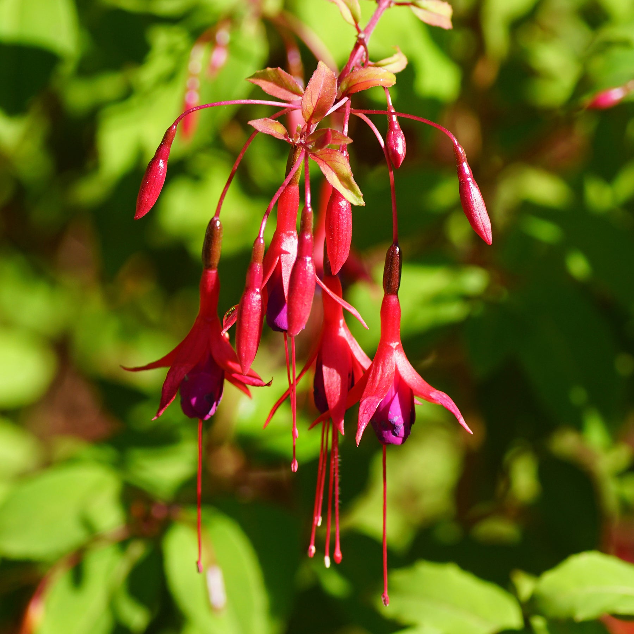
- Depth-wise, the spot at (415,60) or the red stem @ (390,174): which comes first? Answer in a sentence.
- That's the red stem @ (390,174).
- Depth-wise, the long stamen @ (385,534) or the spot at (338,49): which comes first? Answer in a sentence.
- That's the long stamen @ (385,534).
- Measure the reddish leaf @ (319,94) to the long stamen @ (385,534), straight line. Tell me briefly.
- Roughly 3 inches.
